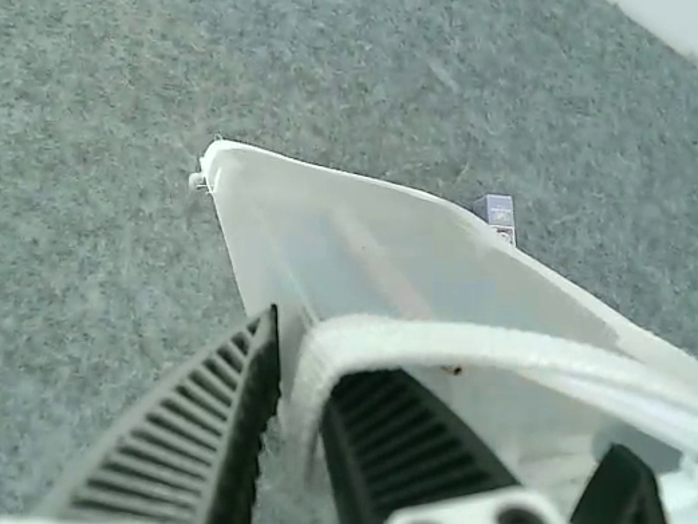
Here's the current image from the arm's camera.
Q1. From this vantage point, how far off is point <440, 73> (centimetres)?
A1. 39.0

Q2. Give an estimate of the distance between point <596, 36> and point <314, 405>. Measure in centimetres.
A2. 42.2

Q3. What's the camera depth reading for point <350, 437> (centimetres)?
A3. 9.7

Q4. the depth at point <127, 110> (centimetres)?
A4. 31.3

Q5. For point <260, 115> and point <314, 405>, how much farther from the camera is the first (centimetres)?
A5. 22.9

Q6. I want the one farther from the camera, point <596, 36> or point <188, 74>.
A6. point <596, 36>

Q7. How far is point <260, 115> from point <350, 437> (centimetres)?
A7. 27.1

